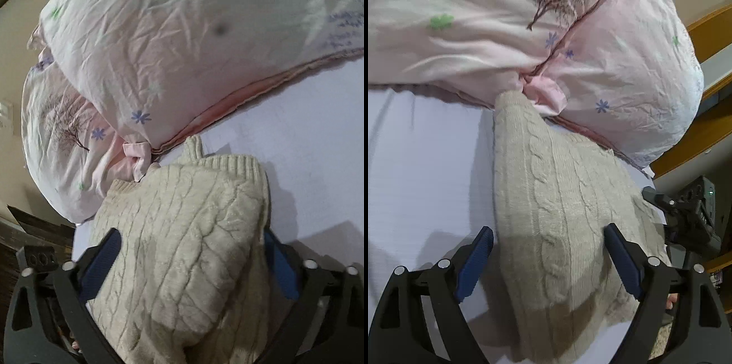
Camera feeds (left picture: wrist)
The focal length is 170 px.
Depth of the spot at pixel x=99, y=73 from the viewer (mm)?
164 mm
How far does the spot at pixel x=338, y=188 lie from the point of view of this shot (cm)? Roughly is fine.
7 cm
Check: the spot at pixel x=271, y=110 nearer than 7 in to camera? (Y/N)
Y
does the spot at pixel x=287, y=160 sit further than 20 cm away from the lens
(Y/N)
N
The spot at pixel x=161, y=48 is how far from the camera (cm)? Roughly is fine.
13 cm
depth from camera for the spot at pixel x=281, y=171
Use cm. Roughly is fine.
11 cm
